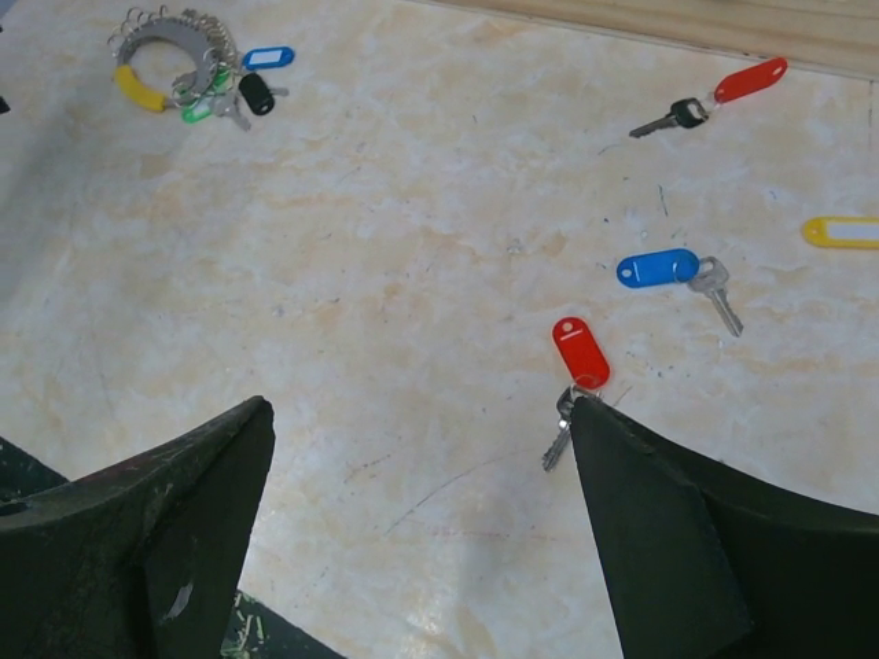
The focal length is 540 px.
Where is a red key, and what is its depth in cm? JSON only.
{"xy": [587, 364], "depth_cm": 31.9}
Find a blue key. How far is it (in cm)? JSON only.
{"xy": [673, 267], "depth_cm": 32.4}
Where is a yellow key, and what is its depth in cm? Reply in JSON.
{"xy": [826, 232], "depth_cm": 32.1}
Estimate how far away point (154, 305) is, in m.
0.405
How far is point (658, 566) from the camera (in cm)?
9.4
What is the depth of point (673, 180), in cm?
35.5
